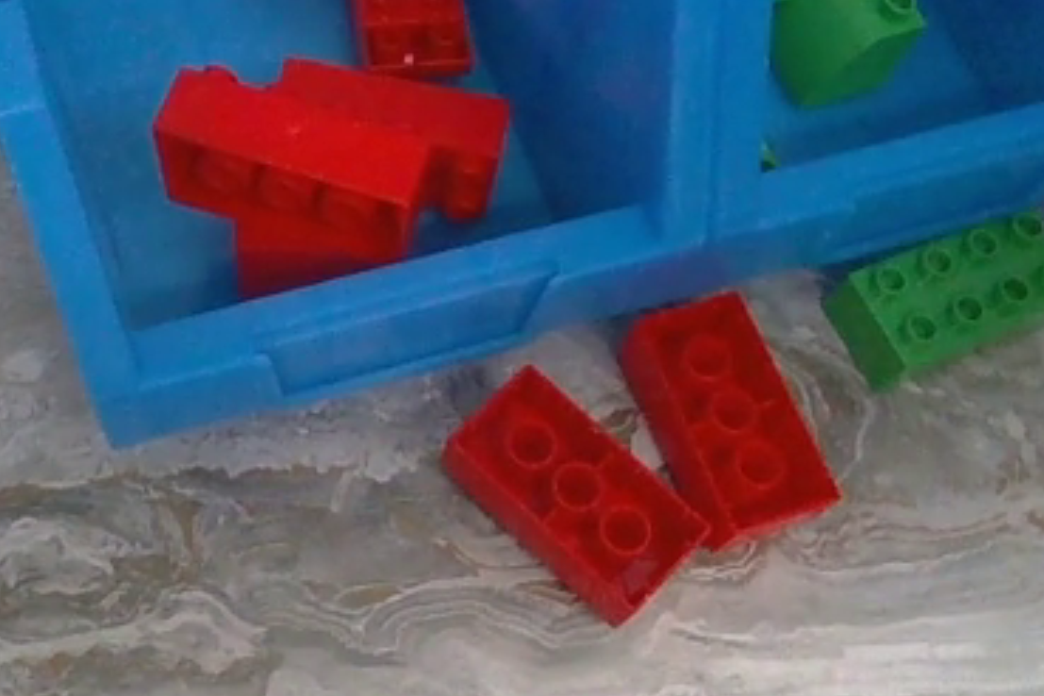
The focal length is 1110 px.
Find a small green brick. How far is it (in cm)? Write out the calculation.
Location: (954, 295)
Opposite edges: (931, 243), (975, 350)
Size in the image = √((975 − 931)² + (350 − 243)²) = 116 px
Physical size ≈ 3.3 cm
Distance = focal length × physical size ÷ size in the image = 1110 × 3.3 ÷ 116 = 31.6 cm
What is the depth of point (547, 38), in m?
0.297
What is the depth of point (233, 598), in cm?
28.9
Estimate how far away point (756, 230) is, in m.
0.273
